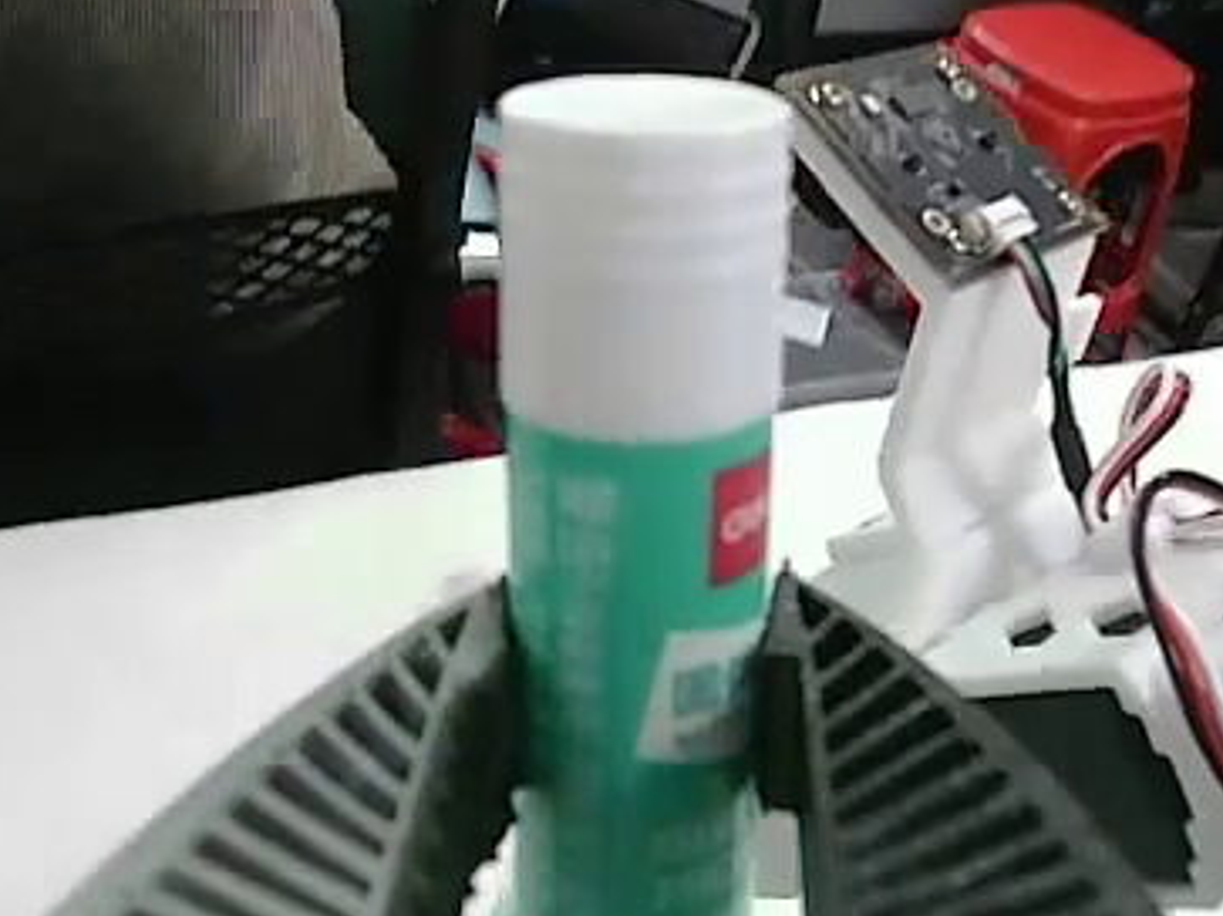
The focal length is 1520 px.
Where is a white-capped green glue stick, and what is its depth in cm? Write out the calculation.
Location: (638, 540)
Edges: (511, 604), (767, 616)
Span in the image = sqrt((767 - 511)**2 + (616 - 604)**2) = 256 px
Actual span ~ 2.1 cm
Distance from the camera = focal length * actual span / span in the image = 1520 * 2.1 / 256 = 12.5 cm
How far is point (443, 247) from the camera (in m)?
0.849
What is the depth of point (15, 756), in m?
0.506
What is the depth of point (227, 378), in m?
0.866
